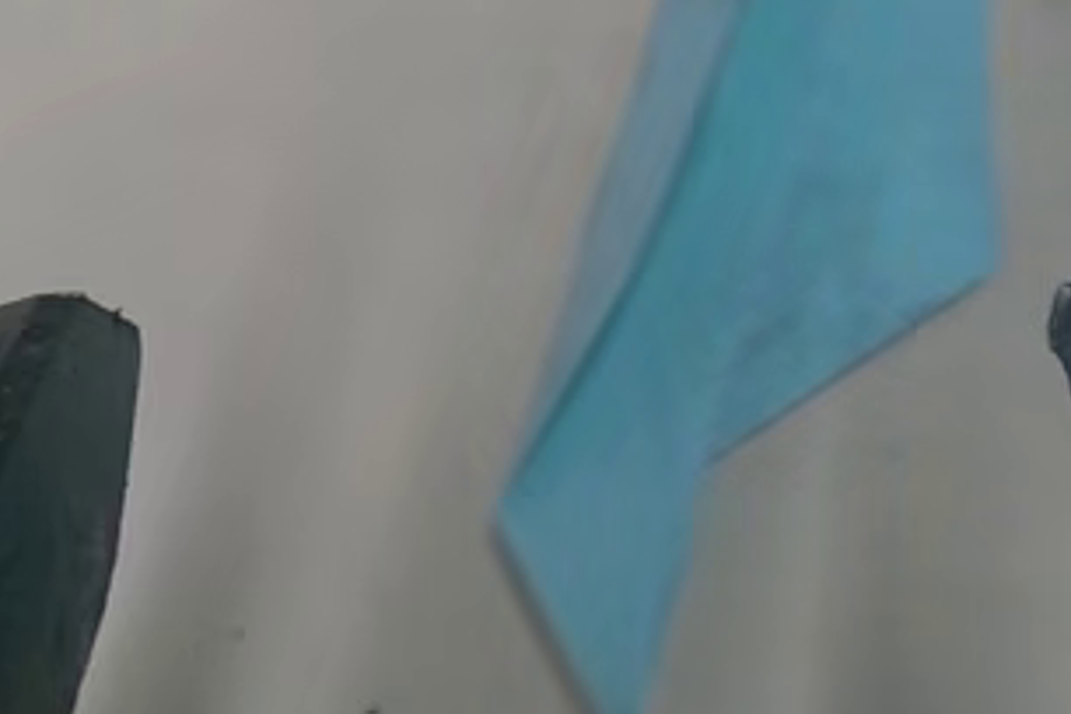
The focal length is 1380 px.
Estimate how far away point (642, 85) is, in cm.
19.2
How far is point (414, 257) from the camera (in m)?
0.182
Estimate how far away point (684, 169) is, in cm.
18.2
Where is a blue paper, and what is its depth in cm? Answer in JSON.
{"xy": [799, 183], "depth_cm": 17.8}
